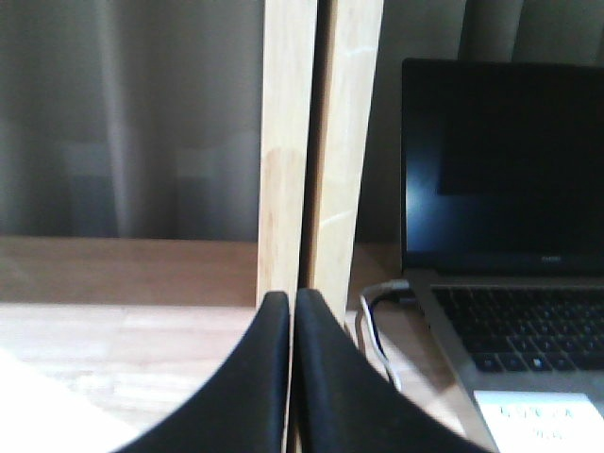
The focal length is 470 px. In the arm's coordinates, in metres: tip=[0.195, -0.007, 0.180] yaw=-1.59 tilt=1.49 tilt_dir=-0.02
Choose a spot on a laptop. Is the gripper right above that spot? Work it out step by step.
Laptop: at (499, 236)
Going straight down, the gripper lands: below the image
Gap right in the image ~ 0.220 m
Gap up in the image ~ 0.304 m
Image right, in the arm's axes = (cos(yaw), sin(yaw)) = (cos(-1.59), sin(-1.59)) = (-0.019, -1.000)
Image up, in the arm's axes = (-sin(yaw), cos(yaw)) = (1.000, -0.019)
Move = gap right * image right + gap up * image up = 0.220 * (-0.019, -1.000) + 0.304 * (1.000, -0.019) = (0.300, -0.226) m
New position = tip + move = (0.195, -0.007) + (0.300, -0.226) = (0.495, -0.233) m
Distance to move = sqrt(0.300**2 + (-0.226)**2) = 0.376 m
Lined up (within 0.02 m)? 0.376 >= 0.02, so no
